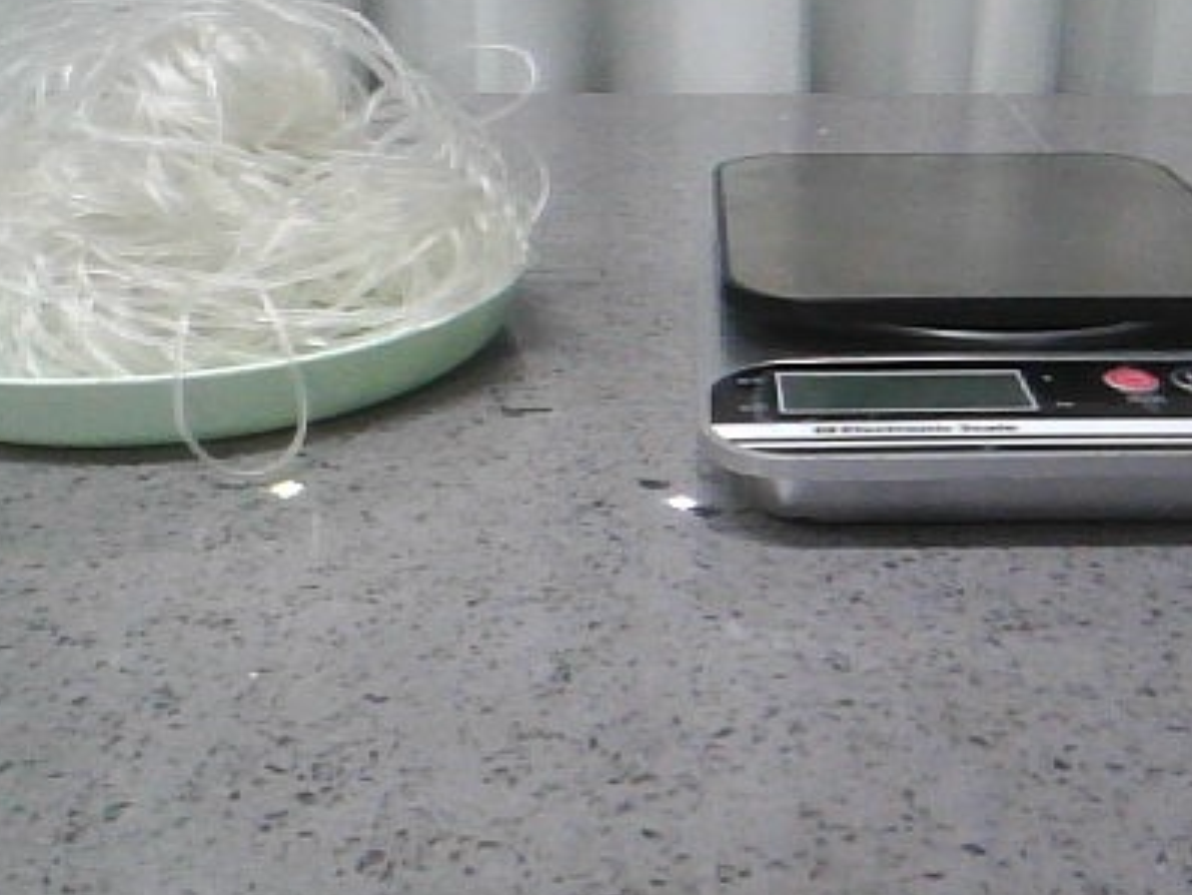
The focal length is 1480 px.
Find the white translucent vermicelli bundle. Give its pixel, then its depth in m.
(169, 175), 0.343 m
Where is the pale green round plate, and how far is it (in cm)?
(103, 355), 34.4 cm
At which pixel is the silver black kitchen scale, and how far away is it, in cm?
(983, 337), 34.3 cm
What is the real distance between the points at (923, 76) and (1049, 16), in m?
0.088
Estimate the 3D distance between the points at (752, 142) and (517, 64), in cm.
12.7
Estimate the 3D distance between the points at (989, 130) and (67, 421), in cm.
55.0
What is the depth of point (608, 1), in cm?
81.9
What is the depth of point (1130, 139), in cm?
83.4
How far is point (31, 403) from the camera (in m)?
0.326
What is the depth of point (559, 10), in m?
0.766
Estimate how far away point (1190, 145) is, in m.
0.827
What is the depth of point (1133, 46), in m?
0.815
